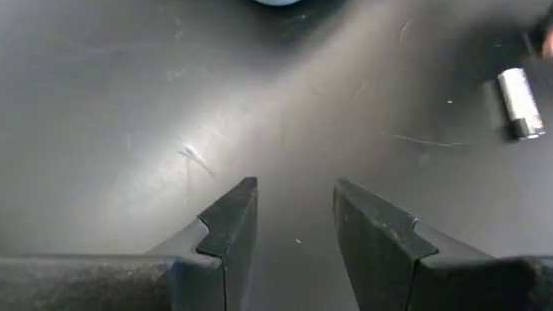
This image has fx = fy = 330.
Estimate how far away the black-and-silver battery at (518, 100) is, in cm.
23.4
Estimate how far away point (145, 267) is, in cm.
3.5
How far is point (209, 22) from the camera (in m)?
0.23
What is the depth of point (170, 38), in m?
0.23
